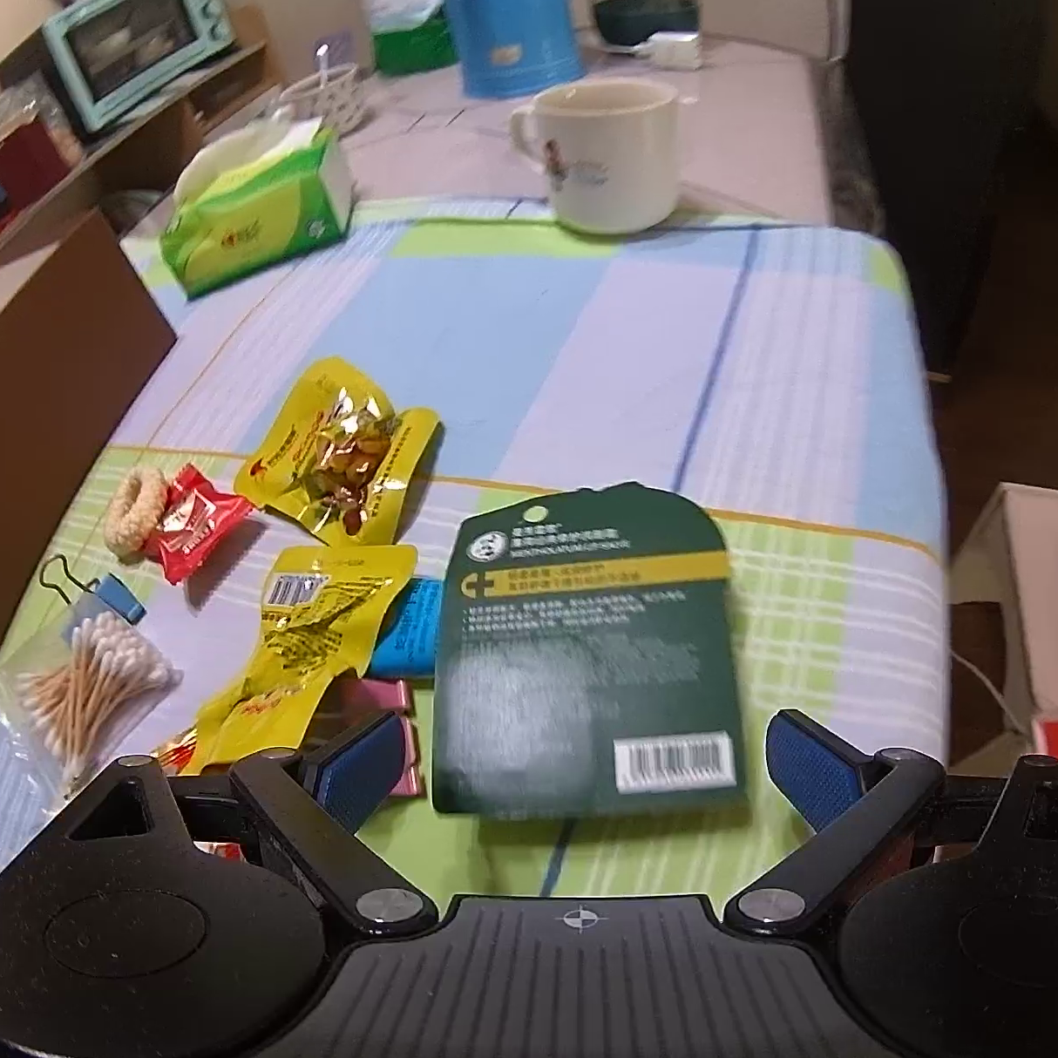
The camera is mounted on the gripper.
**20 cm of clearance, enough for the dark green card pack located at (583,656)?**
Yes

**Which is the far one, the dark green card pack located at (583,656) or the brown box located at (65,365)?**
The brown box

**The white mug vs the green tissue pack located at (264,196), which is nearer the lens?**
The white mug

